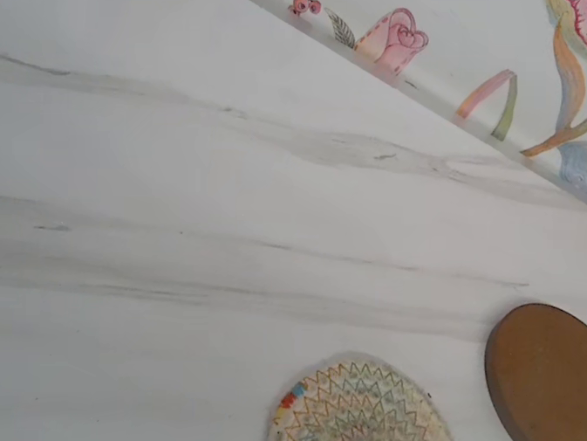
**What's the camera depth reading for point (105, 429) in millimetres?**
approximately 265 mm

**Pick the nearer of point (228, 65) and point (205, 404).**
point (205, 404)

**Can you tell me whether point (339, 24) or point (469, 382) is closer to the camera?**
point (469, 382)

